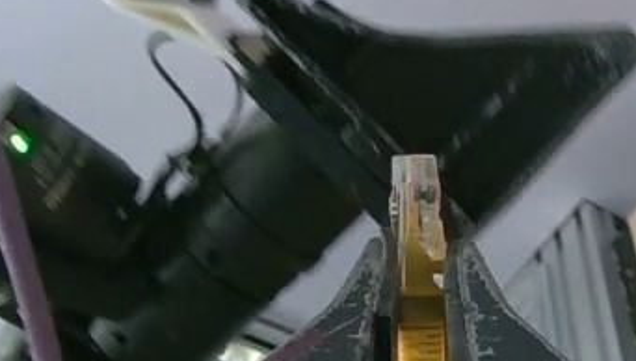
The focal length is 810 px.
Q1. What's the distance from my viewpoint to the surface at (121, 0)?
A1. 10.7 inches

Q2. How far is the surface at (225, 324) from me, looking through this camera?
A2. 11.9 inches

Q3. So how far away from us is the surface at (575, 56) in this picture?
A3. 9.3 inches

